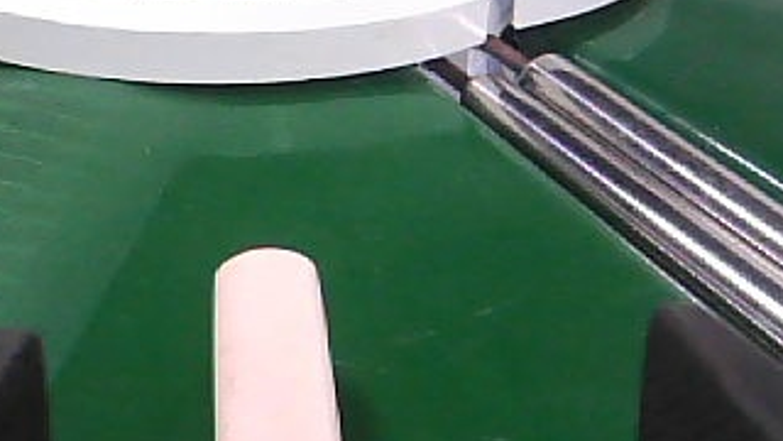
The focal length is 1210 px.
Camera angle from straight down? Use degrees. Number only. 54
